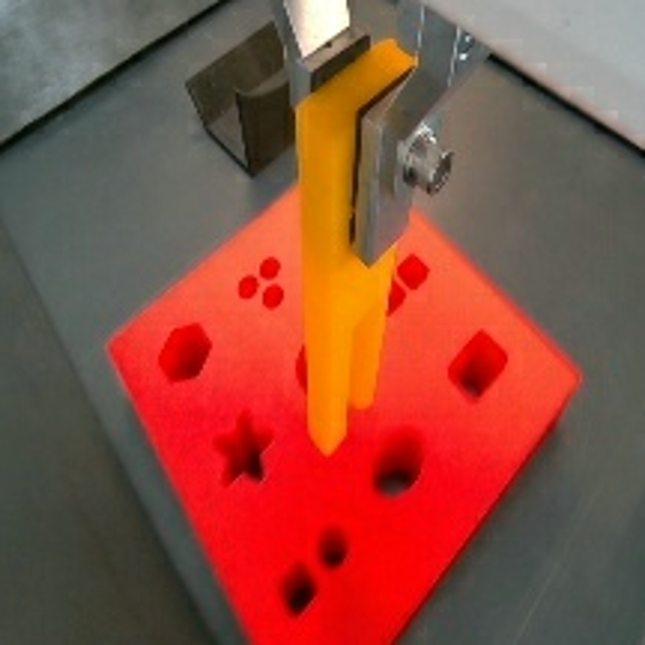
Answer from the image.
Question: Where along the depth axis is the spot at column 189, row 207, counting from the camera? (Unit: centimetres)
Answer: Approximately 45.4 centimetres.

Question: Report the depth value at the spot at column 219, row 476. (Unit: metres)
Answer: I'd say 0.285 metres.

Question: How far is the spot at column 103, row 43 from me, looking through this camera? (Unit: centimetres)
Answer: I'd say 54.0 centimetres.

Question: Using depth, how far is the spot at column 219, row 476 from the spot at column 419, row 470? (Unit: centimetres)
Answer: I get 12.4 centimetres.

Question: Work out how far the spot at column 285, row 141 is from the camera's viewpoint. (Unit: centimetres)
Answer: Somewhere near 47.5 centimetres.

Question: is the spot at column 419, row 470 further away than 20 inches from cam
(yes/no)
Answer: no

